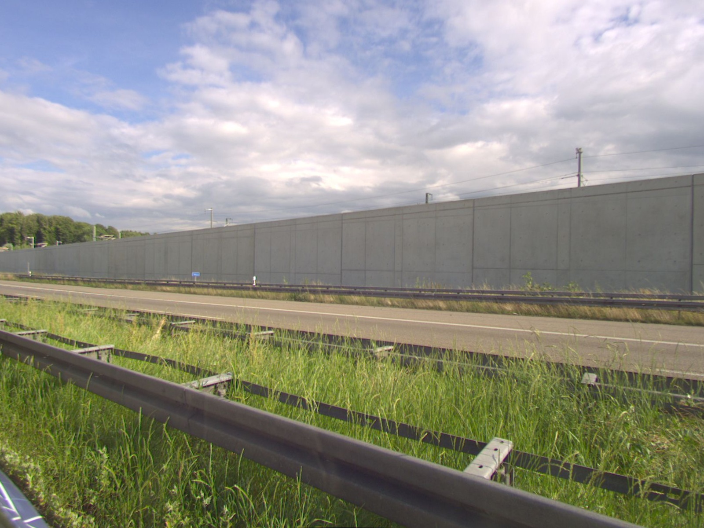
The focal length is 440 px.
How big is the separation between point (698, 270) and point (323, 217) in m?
22.3

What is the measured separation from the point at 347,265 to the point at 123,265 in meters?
35.8

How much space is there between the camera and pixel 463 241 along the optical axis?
25896 millimetres

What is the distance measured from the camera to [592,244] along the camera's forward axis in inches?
854

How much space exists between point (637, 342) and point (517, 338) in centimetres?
258

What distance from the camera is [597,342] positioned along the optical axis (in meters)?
10.1

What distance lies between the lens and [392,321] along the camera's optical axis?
14.6m

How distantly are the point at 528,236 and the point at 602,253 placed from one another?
3.58 meters

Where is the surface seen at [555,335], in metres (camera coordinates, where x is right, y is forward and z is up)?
(5.17, 11.26, -1.77)

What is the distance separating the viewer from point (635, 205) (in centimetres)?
2059

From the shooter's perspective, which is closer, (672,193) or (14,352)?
(14,352)

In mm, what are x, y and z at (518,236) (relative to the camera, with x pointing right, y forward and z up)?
(9029, 23881, 1418)

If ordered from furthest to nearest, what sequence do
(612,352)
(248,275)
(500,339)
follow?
(248,275)
(500,339)
(612,352)

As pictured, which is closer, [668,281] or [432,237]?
[668,281]

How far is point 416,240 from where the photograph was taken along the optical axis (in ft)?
91.4

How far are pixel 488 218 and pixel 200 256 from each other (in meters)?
29.2

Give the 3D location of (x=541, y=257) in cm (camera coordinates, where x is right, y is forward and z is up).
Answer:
(993, 2315, 33)

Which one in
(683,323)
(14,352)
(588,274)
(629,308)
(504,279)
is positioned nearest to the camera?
(14,352)

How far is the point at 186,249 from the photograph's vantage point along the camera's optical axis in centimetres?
4479

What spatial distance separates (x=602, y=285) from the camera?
2134 cm

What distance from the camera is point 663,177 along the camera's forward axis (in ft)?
65.4

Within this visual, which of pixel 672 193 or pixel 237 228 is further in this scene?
pixel 237 228

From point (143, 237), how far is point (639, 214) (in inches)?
1897
